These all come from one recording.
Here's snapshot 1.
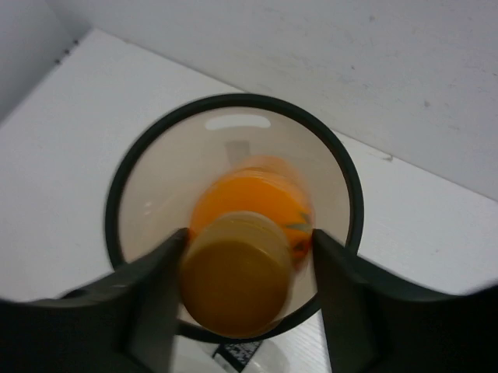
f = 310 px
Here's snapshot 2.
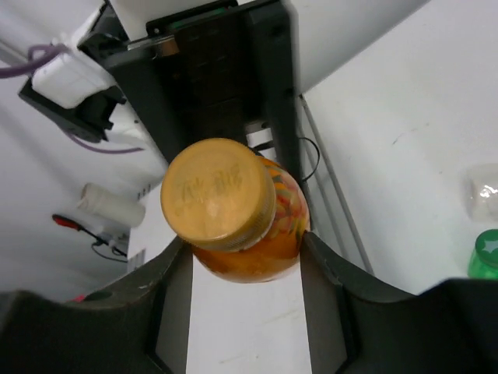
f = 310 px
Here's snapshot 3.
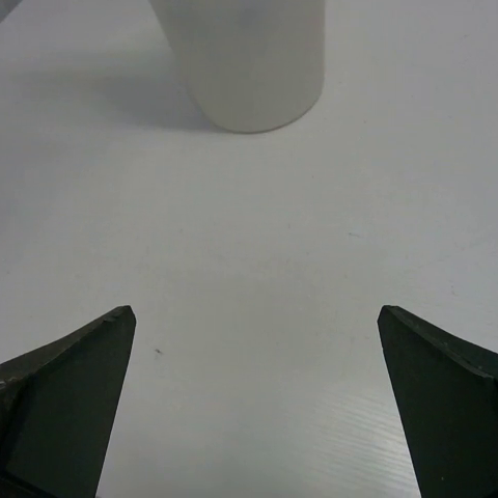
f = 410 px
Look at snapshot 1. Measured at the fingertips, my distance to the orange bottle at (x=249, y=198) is 0.019 m.
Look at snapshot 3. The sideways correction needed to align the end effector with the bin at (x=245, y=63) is 0.010 m left.
